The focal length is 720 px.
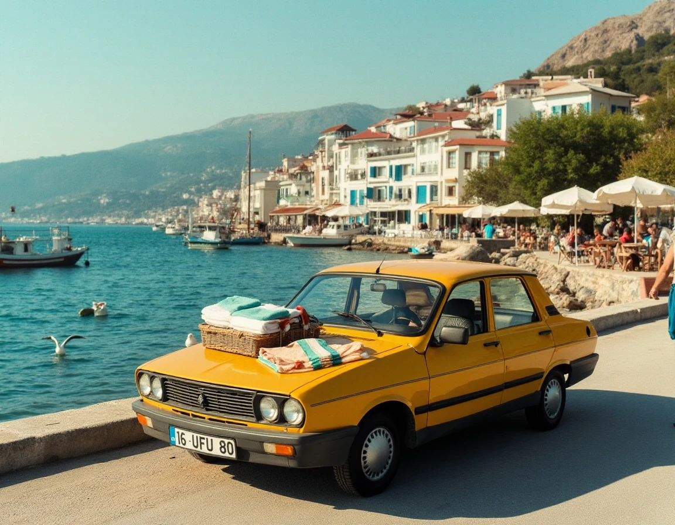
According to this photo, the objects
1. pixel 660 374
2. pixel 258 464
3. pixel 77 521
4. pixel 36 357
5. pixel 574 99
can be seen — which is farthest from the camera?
pixel 574 99

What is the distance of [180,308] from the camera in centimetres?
3400

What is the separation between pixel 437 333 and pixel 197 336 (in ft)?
64.3

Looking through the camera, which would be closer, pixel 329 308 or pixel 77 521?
pixel 77 521

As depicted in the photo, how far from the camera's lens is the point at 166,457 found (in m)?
5.78

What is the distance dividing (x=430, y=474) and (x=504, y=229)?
5412cm

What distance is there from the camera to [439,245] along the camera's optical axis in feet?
200

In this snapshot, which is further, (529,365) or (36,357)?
(36,357)

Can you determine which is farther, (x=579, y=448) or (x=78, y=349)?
(x=78, y=349)

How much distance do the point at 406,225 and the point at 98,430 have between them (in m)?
73.3

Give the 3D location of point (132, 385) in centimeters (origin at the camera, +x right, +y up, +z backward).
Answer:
(-484, -291, -1697)

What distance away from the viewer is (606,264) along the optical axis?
2628 cm

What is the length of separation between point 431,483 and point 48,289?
45.6m

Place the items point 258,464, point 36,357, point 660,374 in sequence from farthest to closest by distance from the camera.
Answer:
point 36,357 > point 660,374 > point 258,464

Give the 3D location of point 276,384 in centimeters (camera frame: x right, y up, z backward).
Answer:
(-39, -78, -457)

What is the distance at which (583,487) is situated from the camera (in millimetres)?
5203

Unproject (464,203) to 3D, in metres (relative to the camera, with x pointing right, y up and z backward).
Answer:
(11.76, 5.46, -66.69)

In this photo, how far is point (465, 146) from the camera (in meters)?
69.4

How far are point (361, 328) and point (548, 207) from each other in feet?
80.7

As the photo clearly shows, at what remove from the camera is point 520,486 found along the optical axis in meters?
5.21

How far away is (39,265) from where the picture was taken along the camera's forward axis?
62.1m

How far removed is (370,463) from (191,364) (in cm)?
146

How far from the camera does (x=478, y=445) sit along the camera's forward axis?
20.6 feet
